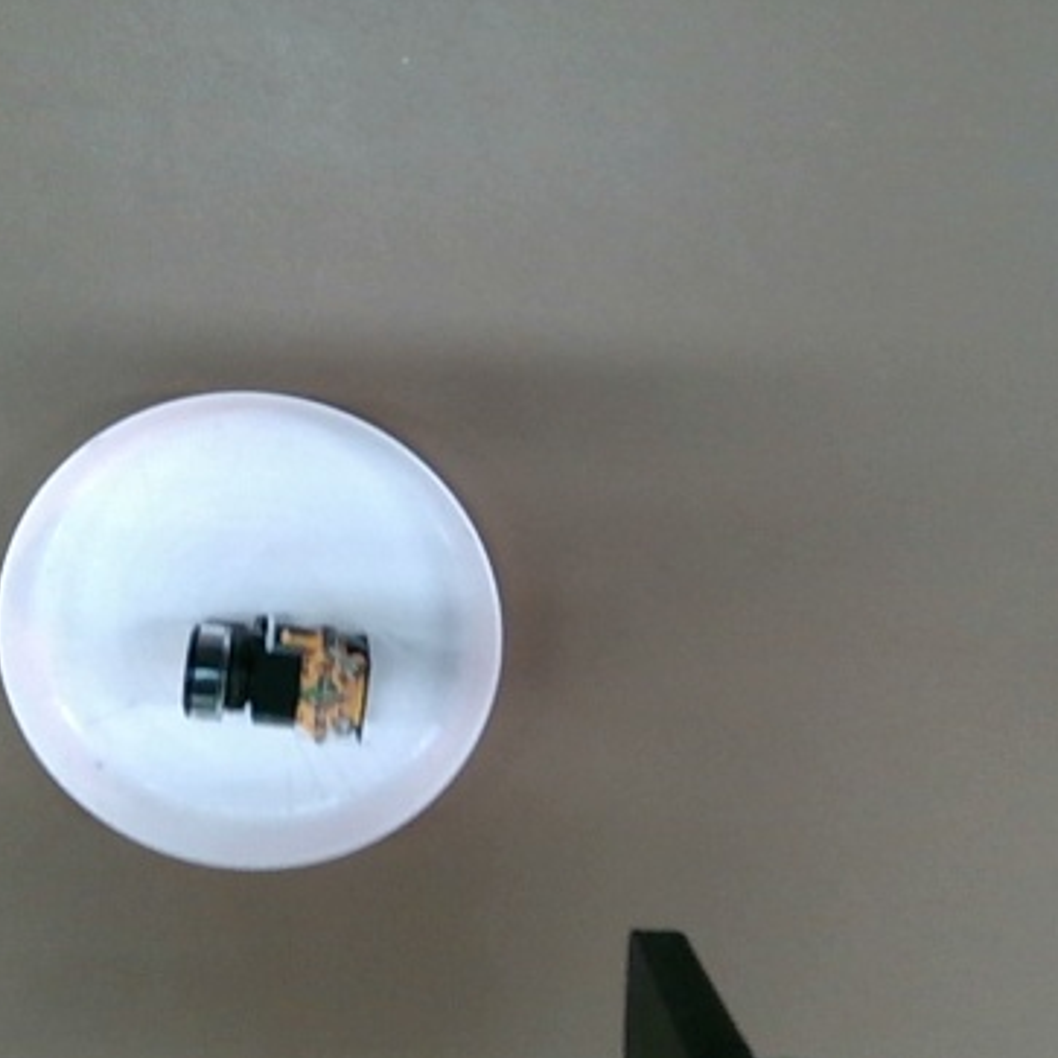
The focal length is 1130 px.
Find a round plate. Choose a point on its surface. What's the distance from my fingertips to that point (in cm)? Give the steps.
Where the fingertips would meet: at (306, 957), depth ≈ 16.4 cm
Round plate: at (234, 505), depth ≈ 41.3 cm
Ahead = object depth - fingertip depth = 41.3 - 16.4 = 24.9 cm
Right of the fingertips ≈ -4.2 cm
Down from the fingertips ≈ -7.5 cm
Distance = sqrt(ahead^2 + right^2 + down^2) = sqrt(24.9^2 + (-4.2)^2 + (-7.5)^2) = 26.3 cm
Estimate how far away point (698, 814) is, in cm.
44.8
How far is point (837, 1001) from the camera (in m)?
0.469
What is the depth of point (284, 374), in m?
0.403
